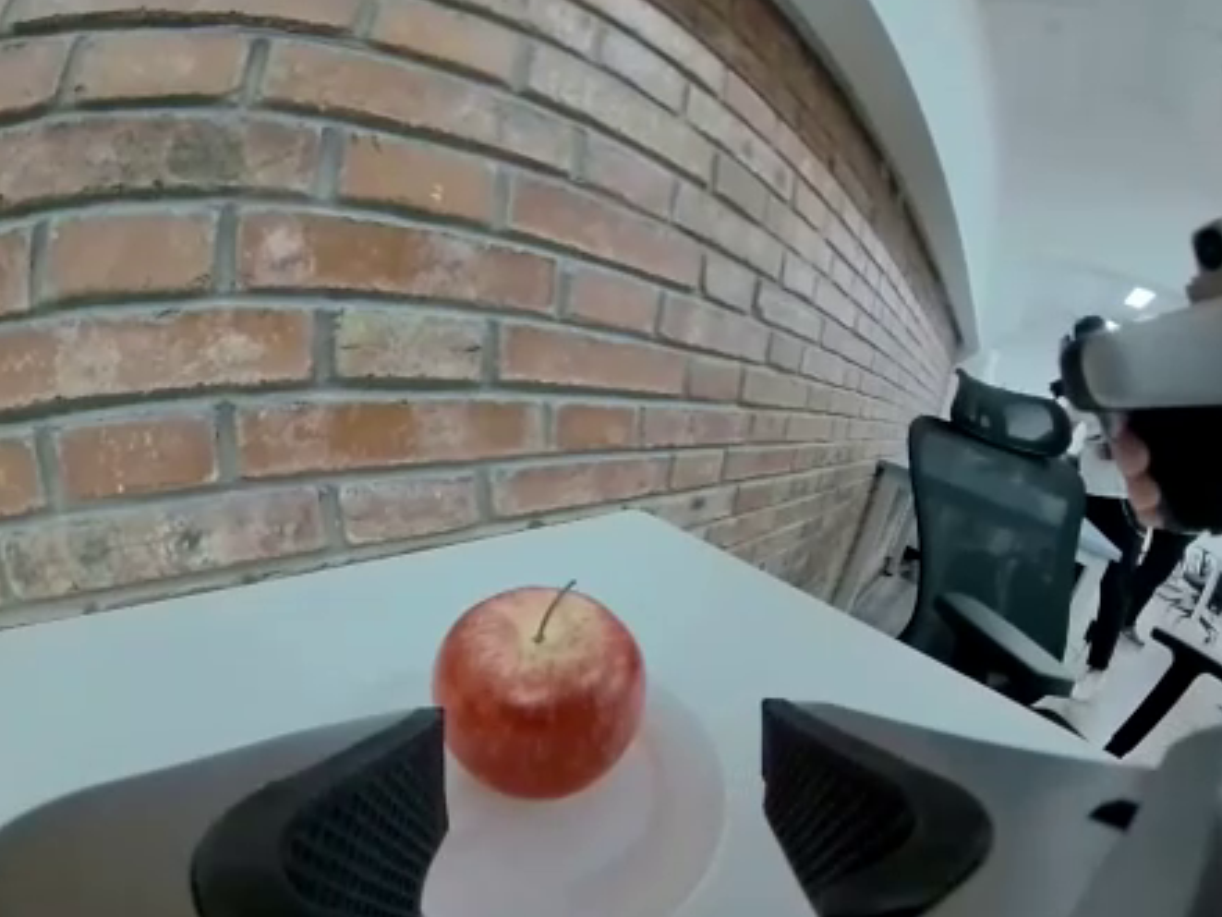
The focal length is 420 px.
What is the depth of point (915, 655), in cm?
26.6
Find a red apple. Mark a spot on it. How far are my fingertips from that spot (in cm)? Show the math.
Where the fingertips would meet: pixel (637, 711), depth ≈ 11.0 cm
Red apple: pixel (536, 671), depth ≈ 12.2 cm
Ahead = object depth - fingertip depth = 12.2 - 11.0 = 1.2 cm
Right of the fingertips ≈ -3.0 cm
Down from the fingertips ≈ -0.7 cm
Total distance = √(ahead² + right² + down²) = √(1.2² + (-3.0)² + (-0.7)²) = 3.3 cm
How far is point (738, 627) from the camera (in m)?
0.289
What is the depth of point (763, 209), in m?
0.449
